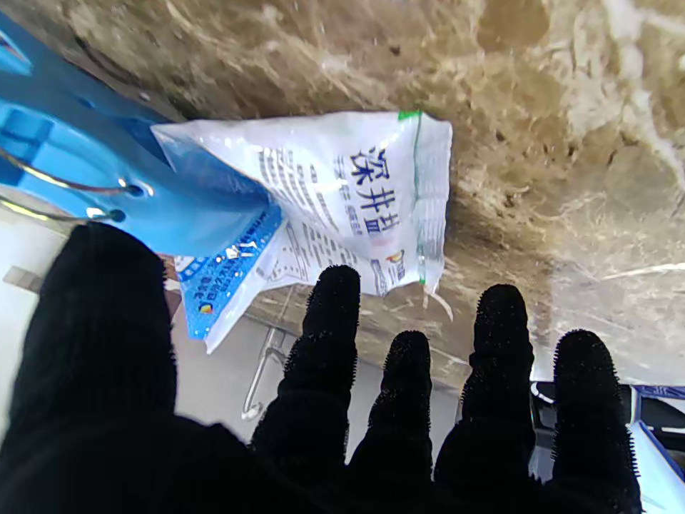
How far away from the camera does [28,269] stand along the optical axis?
0.464m

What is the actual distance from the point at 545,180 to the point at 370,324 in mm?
249

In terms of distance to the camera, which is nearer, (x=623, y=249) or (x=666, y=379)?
(x=623, y=249)

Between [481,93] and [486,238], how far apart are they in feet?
0.257

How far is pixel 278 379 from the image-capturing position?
1.827 feet

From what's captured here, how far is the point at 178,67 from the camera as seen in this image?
0.139 meters

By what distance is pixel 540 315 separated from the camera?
0.227 metres

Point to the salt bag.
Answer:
(356,200)

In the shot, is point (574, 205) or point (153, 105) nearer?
point (574, 205)

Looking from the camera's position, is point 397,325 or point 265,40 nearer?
point 265,40

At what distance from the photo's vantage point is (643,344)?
220mm

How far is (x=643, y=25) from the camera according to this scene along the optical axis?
8.2cm

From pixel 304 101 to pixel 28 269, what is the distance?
1.588 ft

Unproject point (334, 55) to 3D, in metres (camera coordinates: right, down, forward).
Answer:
(-0.002, -0.059, 0.115)

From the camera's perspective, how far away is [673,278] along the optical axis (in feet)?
0.513

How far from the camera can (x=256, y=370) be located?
54.7cm

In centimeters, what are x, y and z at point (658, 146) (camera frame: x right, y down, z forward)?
(9.0, -3.1, 10.6)

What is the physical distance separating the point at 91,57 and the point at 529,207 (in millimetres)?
172
